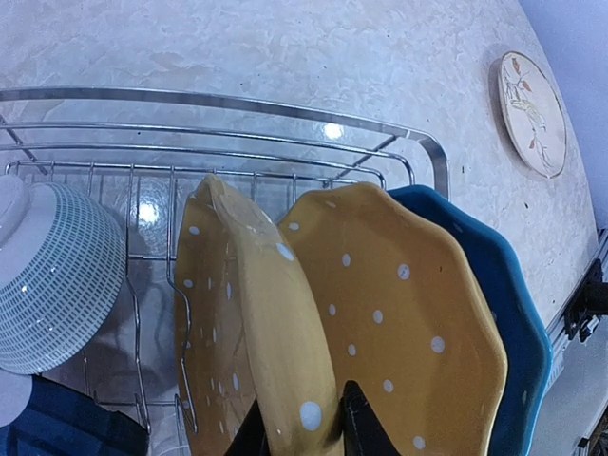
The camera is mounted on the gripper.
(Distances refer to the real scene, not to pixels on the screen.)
Operator: I'm wondering how far point <523, 143> is from point <77, 32>.
Robot: Approximately 53.6 cm.
Operator: I'm wondering how far point <463, 154> is from point <208, 223>.
Robot: Approximately 31.1 cm.
Operator: I'm wondering how far point <293, 394> is from point <545, 33>.
Robot: Approximately 76.8 cm.
Operator: Distance from camera to point <463, 154>: does it exceed 50 cm?
Robot: no
